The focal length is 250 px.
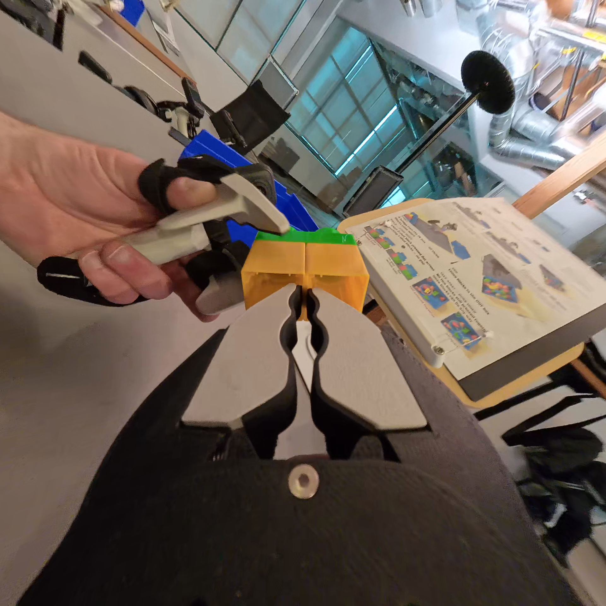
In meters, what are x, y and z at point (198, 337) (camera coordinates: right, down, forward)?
(-0.120, 0.040, 0.293)

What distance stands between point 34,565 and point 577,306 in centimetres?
60.5

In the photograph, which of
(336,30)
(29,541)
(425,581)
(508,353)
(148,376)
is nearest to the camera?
(425,581)

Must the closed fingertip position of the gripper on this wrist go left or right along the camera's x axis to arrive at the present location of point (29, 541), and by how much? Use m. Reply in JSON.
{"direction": "left", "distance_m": 0.142}

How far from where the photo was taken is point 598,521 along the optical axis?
9.235 feet

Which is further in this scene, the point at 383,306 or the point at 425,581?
the point at 383,306

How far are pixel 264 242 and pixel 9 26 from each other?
673 mm

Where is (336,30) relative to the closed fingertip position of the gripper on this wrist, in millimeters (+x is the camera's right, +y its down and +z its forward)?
(549, -4493, 4048)

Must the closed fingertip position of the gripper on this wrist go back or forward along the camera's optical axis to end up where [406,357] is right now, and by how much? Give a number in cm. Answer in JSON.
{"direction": "back", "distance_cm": 6.1}

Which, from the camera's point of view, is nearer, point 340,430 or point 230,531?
point 230,531

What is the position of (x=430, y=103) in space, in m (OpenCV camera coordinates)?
(2.216, -3.451, 4.402)

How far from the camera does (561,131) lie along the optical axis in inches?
90.78

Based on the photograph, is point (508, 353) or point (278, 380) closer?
point (278, 380)

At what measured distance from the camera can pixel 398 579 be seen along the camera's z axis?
39 millimetres

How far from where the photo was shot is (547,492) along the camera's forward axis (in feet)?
9.979

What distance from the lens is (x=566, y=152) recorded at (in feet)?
7.499

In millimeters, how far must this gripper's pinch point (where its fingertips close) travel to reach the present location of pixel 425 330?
229

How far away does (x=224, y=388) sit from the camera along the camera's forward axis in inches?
2.89

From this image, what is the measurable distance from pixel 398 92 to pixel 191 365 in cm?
661.4

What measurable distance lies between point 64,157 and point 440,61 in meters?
4.189

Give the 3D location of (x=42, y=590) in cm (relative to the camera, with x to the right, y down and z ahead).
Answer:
(-4.1, 4.6, 4.1)

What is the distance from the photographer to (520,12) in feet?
7.093

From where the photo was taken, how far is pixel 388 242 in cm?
41.7

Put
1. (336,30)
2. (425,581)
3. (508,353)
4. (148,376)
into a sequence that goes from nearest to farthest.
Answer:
(425,581)
(148,376)
(508,353)
(336,30)

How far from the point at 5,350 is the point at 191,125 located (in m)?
0.939

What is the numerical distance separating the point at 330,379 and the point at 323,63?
6.187 meters

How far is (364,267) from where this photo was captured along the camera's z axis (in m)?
0.135
